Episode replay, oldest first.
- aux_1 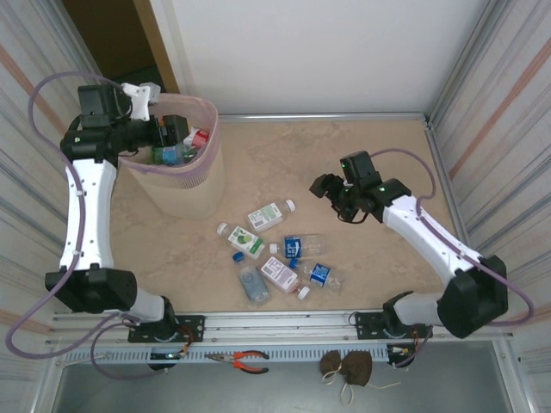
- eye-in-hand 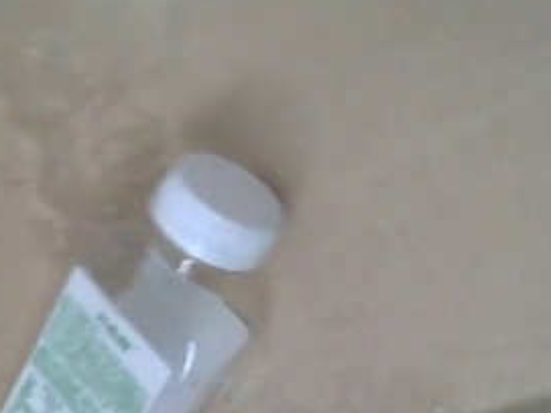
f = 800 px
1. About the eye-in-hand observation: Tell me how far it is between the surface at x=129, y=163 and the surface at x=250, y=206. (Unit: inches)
Approx. 3.1 inches
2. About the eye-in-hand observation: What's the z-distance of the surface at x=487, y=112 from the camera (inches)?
Approx. 9.2 inches
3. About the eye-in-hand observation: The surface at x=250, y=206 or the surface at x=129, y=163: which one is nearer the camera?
The surface at x=250, y=206
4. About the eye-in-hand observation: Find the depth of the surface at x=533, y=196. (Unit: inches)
Approx. 9.0 inches
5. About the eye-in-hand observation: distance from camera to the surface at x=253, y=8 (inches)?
Approx. 10.7 inches
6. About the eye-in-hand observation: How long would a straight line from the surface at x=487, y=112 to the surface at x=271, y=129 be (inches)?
Approx. 2.9 inches
